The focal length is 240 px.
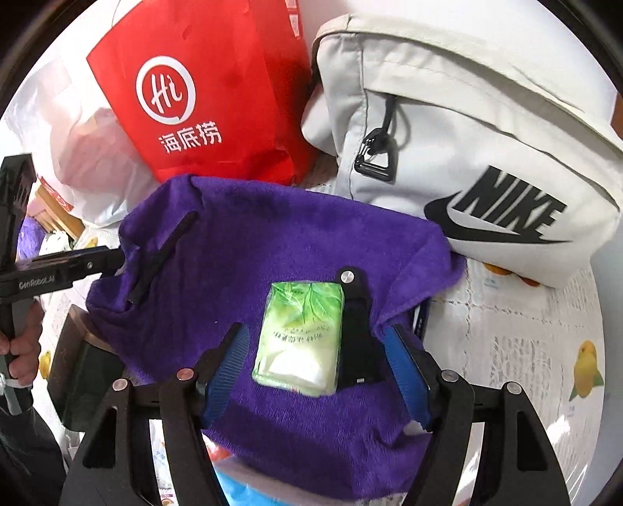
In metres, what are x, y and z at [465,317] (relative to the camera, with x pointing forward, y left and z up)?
(0.166, -0.121, -0.043)

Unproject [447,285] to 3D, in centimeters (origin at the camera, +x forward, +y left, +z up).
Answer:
(15.2, -9.2, -1.5)

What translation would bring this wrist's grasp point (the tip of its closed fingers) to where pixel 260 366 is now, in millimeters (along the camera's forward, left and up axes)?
(17, 39, -31)

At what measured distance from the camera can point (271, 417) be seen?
146mm

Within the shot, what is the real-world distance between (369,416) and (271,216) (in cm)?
19.7

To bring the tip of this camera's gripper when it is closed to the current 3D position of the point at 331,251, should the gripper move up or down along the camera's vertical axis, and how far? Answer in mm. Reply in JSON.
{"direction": "up", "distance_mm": 48}

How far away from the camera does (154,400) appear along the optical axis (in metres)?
0.06

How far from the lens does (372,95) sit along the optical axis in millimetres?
134

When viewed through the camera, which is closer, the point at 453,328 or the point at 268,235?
the point at 453,328

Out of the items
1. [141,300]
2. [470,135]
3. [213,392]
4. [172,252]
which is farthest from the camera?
[172,252]

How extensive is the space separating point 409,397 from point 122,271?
12.02 inches

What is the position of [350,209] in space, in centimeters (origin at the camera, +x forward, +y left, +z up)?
(19.6, -2.8, 4.6)

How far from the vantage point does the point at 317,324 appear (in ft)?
0.50

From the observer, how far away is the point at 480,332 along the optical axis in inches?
6.18

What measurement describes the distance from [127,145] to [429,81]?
0.39 meters

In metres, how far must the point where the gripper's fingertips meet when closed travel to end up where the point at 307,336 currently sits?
0.02

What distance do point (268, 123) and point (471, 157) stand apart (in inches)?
6.64

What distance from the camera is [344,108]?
15.8cm

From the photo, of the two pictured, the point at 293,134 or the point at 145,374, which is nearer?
the point at 145,374

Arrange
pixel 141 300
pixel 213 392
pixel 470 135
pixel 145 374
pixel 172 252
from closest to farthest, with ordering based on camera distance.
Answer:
pixel 213 392, pixel 470 135, pixel 145 374, pixel 141 300, pixel 172 252

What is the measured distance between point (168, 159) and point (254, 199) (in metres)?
0.14

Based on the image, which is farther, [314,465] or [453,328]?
[453,328]

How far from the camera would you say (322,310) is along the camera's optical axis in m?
0.16

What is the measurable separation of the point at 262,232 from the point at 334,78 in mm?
157

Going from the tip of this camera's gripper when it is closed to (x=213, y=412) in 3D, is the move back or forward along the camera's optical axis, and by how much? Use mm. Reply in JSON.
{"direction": "back", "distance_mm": 64}

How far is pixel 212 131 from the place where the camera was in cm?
19.8

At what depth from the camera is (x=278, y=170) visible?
235 mm
